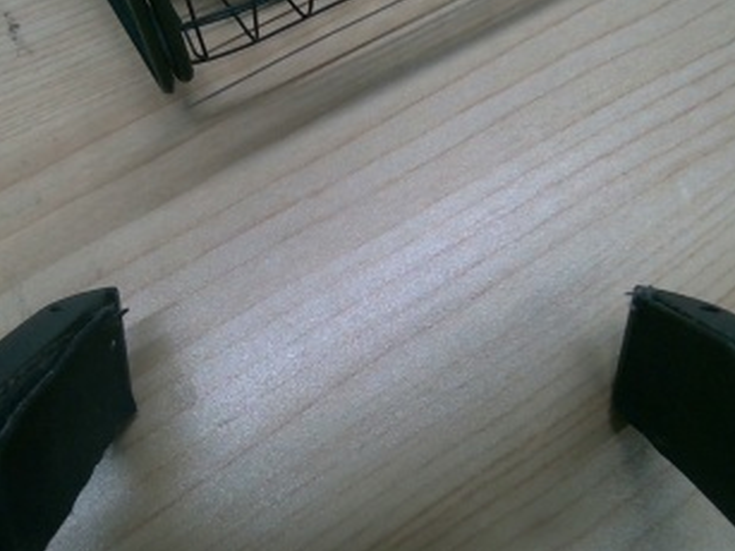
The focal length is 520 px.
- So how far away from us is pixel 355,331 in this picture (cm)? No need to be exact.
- It's roughly 11cm from the lens.
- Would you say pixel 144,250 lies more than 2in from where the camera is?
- Yes.
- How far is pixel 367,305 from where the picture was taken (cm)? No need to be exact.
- About 11cm from the camera.
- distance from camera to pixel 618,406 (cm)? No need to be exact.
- About 11cm.
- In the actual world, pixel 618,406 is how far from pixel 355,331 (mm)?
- Looks like 54mm.
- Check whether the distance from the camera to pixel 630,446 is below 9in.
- Yes.
